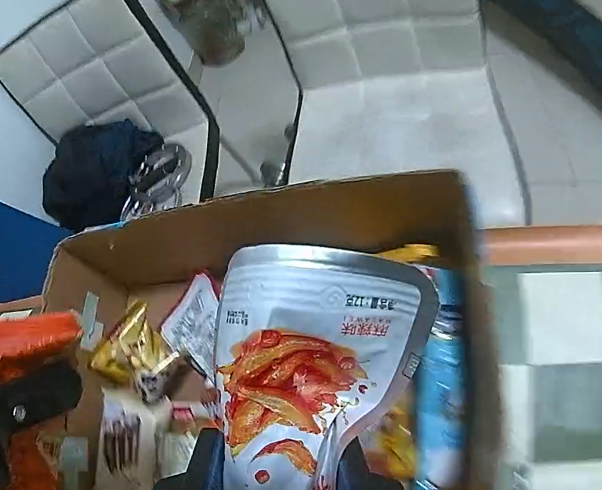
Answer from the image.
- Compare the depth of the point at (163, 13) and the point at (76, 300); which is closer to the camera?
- The point at (76, 300)
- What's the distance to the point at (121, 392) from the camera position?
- Approx. 33.1 cm
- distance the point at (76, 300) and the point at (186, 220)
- Approx. 13.8 cm
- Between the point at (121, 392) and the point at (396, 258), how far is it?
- Approx. 24.5 cm
